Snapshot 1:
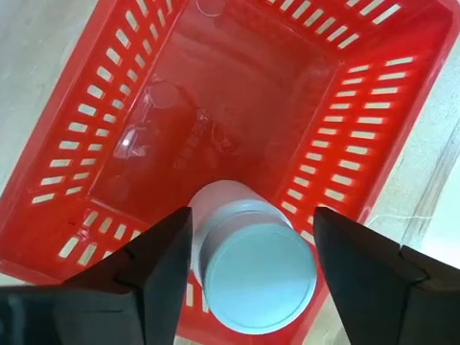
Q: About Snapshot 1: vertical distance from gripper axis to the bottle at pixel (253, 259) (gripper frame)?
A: Go 0.5 centimetres down.
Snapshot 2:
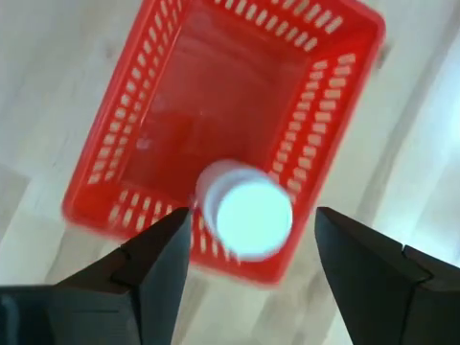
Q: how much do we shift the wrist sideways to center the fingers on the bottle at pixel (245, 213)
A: 0.4 centimetres left, more or less.
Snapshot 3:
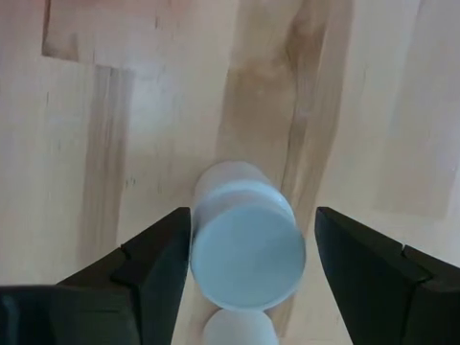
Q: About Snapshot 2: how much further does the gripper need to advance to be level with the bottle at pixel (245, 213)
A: Roughly 2.6 centimetres.
